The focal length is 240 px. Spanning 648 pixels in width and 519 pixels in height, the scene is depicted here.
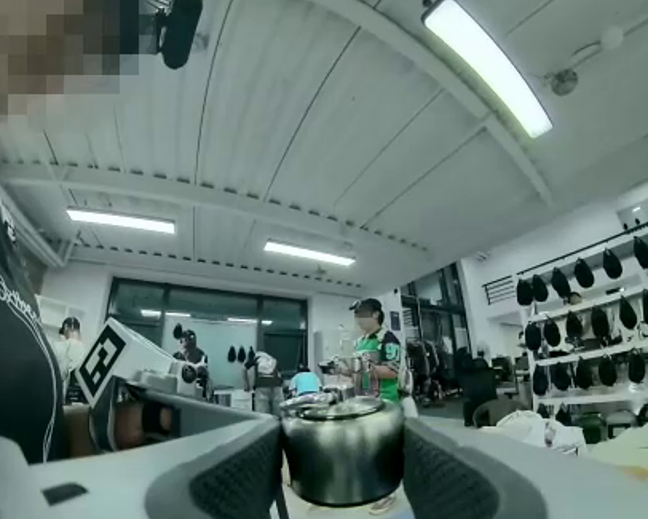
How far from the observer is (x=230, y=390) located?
128.89 inches

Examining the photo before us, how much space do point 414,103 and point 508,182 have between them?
146.6 centimetres

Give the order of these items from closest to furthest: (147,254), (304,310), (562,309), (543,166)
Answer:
1. (562,309)
2. (543,166)
3. (147,254)
4. (304,310)

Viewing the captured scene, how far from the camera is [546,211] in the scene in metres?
2.176

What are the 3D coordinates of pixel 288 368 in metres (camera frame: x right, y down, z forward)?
(-0.686, 1.965, 4.094)

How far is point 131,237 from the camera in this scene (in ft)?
9.600

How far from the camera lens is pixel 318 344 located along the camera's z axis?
155.49 inches

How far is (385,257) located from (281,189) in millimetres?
2033

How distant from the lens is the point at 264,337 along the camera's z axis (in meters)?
4.121

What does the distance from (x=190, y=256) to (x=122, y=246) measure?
1.069m

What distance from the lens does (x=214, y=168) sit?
6.921 feet

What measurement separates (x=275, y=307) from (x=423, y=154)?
3545 mm

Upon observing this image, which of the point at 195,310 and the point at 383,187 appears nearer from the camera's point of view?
the point at 383,187

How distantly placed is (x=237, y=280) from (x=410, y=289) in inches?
151.84

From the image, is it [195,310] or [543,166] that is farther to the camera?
[195,310]

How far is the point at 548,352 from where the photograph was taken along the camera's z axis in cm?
154.1

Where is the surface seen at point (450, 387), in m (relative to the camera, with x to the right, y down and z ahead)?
(2.943, 2.879, 4.594)

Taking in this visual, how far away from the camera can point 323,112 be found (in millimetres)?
1698

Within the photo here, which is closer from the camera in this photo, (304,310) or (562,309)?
(562,309)

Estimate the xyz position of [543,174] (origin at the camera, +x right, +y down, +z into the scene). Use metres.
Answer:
(2.280, -1.013, 1.985)

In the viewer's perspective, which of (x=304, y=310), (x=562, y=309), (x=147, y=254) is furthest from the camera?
(x=304, y=310)

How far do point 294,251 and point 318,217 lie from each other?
0.470 m

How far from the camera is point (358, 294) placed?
15.905ft
